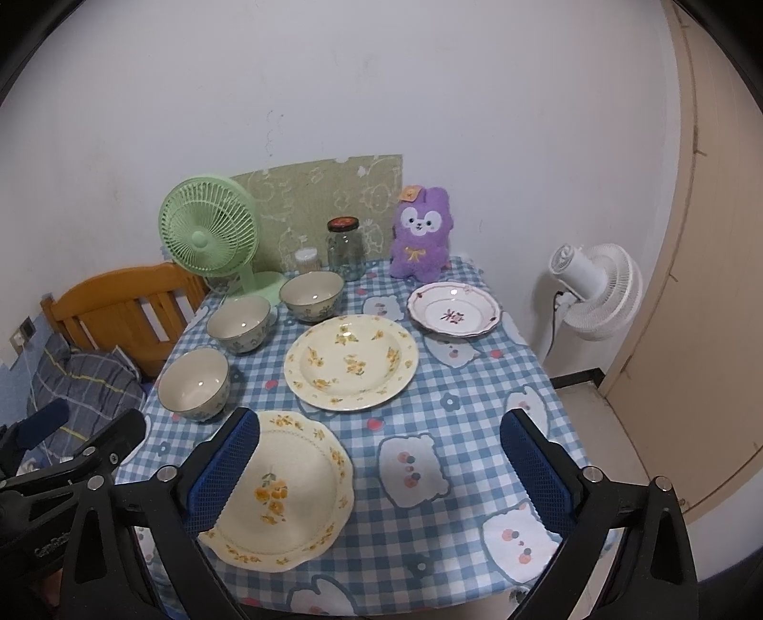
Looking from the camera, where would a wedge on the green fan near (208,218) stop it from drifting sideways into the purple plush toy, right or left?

Right

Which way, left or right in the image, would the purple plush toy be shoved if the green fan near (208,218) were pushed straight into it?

Right

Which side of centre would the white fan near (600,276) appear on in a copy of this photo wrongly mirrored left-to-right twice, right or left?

Right

